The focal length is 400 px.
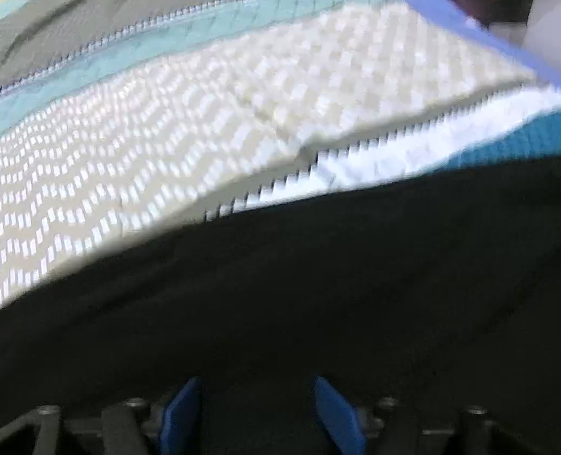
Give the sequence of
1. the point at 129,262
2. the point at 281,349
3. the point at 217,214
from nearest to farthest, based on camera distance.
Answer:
1. the point at 281,349
2. the point at 129,262
3. the point at 217,214

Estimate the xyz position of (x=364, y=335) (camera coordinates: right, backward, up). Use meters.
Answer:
(0.038, -0.171, -0.047)

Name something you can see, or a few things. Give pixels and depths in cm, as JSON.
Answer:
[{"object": "black pants", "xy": [359, 287], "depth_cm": 18.6}, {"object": "patterned bed cover", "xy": [144, 148], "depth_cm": 30.3}]

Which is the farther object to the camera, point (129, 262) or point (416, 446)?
point (129, 262)

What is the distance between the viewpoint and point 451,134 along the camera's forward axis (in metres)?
0.29

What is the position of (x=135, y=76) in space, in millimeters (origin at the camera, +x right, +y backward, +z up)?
(-154, -397, 170)

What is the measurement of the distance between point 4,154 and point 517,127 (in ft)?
1.58

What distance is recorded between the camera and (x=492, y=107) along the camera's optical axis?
32.5cm

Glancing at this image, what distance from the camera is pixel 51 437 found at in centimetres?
6.9

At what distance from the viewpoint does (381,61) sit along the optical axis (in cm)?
37.7

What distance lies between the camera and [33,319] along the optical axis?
17.0 cm

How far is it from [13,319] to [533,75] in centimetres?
54.6

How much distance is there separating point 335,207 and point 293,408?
0.390 ft

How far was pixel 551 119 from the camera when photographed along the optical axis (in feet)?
1.05

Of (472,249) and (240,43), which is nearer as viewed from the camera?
(472,249)

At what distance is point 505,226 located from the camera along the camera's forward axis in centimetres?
21.7

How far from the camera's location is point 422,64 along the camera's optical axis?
0.38m

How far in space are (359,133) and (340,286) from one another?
149 millimetres
